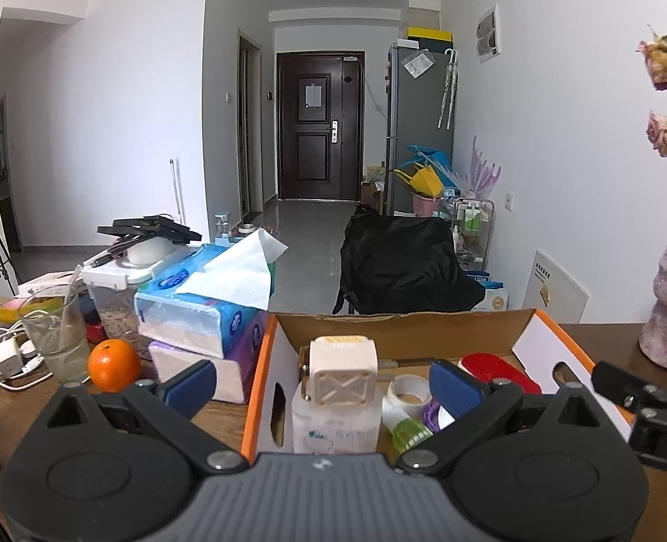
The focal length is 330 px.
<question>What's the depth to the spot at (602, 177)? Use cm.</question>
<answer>81.1 cm</answer>
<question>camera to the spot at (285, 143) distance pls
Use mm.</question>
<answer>4335 mm</answer>
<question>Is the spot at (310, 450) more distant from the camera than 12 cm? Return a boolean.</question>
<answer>True</answer>
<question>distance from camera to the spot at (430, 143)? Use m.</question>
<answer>2.633 m</answer>
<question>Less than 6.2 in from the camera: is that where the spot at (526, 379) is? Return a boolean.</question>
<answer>False</answer>
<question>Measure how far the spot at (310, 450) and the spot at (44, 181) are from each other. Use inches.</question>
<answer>150.8 in</answer>
